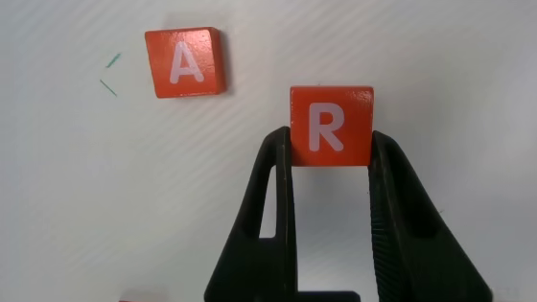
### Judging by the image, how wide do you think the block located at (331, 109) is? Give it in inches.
~1.1 inches

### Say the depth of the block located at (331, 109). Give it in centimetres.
~10.9 centimetres

